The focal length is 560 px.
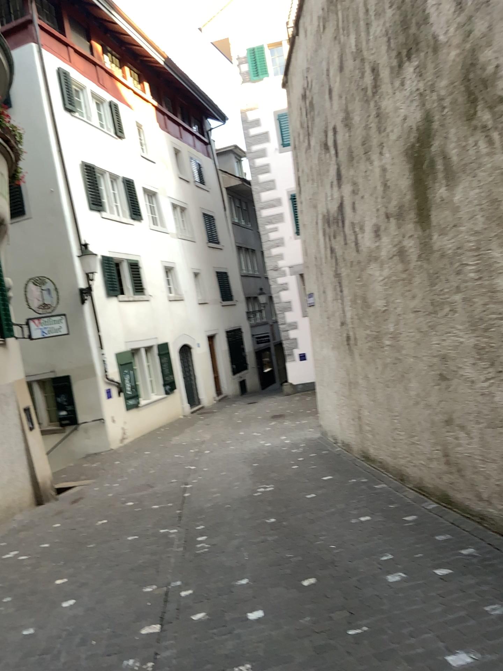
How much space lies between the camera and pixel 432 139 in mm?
3770

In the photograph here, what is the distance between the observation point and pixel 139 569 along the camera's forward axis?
4.55m

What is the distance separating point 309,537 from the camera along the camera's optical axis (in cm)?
450

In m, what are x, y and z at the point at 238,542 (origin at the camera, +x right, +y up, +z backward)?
(-0.10, -1.81, -4.72)

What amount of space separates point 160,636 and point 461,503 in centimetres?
227

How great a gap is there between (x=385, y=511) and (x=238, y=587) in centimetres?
161

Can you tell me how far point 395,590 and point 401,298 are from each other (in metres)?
2.47

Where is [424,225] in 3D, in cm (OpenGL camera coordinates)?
(128, 75, -410)

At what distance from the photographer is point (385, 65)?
4645mm

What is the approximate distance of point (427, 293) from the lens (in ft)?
13.9

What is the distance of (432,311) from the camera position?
164 inches

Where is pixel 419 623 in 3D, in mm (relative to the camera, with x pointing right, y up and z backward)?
(825, -1443, -2723)

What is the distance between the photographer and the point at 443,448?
4262mm

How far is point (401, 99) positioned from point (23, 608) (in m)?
4.73

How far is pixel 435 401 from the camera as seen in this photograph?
4301 mm

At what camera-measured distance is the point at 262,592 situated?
3555 mm
